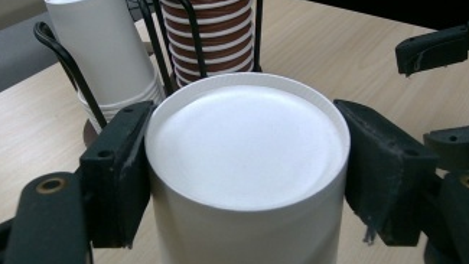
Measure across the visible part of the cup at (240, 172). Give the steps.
True size ≈ 4.9 cm
Opposite edges: (150, 172), (345, 172)
Apparent size = 345 − 150 = 195 px
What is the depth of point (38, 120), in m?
0.353
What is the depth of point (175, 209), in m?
0.077
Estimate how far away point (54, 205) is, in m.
0.061
